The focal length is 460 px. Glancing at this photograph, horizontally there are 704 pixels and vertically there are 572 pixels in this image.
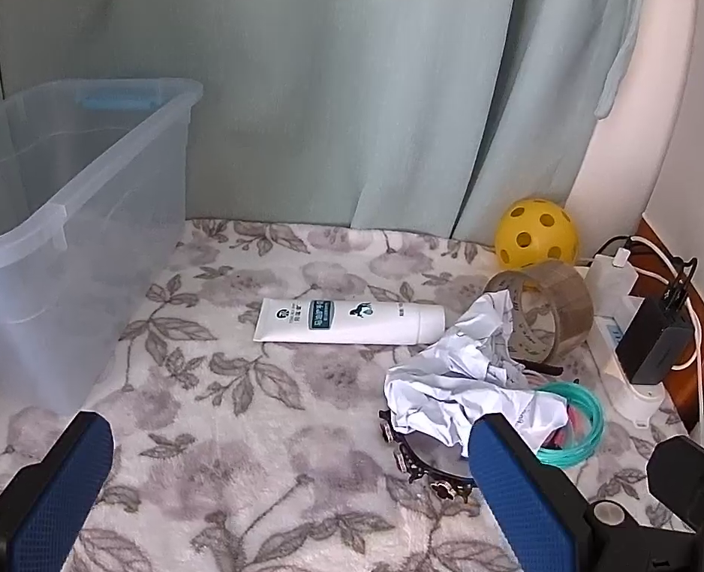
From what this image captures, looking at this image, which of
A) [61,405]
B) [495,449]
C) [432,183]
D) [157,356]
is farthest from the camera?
[432,183]

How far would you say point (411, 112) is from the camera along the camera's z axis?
14.97 inches

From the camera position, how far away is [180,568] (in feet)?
0.68

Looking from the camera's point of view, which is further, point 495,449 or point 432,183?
point 432,183

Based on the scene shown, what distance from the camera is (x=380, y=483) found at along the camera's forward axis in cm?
27.2

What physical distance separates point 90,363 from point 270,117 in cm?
26.5

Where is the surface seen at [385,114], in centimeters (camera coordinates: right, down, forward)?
(3.2, -15.0, 38.6)

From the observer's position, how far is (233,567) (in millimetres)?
215

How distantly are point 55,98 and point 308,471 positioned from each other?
432mm

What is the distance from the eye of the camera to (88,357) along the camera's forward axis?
283mm

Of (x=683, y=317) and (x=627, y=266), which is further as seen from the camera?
(x=627, y=266)

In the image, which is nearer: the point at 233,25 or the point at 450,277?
the point at 233,25

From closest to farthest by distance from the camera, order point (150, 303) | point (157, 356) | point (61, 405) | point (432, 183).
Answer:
1. point (61, 405)
2. point (157, 356)
3. point (150, 303)
4. point (432, 183)

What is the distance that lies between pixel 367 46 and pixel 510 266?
24.4cm

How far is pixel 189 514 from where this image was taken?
0.23 meters

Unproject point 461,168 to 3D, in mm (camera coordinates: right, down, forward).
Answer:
(106, -110, 419)

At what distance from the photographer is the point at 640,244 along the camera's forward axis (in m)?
0.43

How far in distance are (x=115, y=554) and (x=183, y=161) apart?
1.114ft

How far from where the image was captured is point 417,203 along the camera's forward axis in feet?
1.48

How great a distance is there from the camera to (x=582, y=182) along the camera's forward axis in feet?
1.53

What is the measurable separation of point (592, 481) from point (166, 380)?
321 millimetres

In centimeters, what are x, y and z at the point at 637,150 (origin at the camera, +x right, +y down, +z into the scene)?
(32.9, -15.0, 43.5)

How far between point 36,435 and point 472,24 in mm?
451
